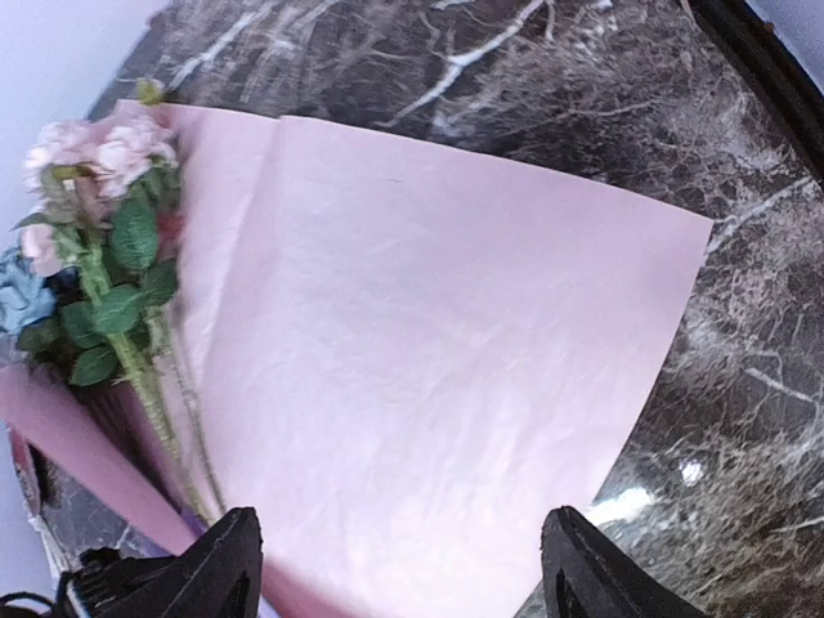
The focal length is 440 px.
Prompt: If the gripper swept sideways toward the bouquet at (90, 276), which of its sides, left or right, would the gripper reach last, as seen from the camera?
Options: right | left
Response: left

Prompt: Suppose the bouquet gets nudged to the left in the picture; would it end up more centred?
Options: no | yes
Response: no

